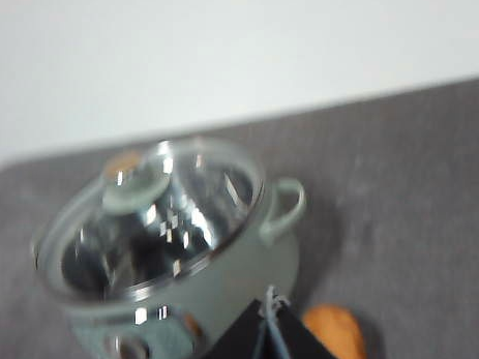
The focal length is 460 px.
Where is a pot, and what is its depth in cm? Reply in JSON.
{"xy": [154, 259], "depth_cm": 54.8}
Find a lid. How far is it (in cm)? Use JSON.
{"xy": [145, 226], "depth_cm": 53.3}
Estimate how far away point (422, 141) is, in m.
0.642
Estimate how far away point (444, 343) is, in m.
0.410
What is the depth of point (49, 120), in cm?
95.6
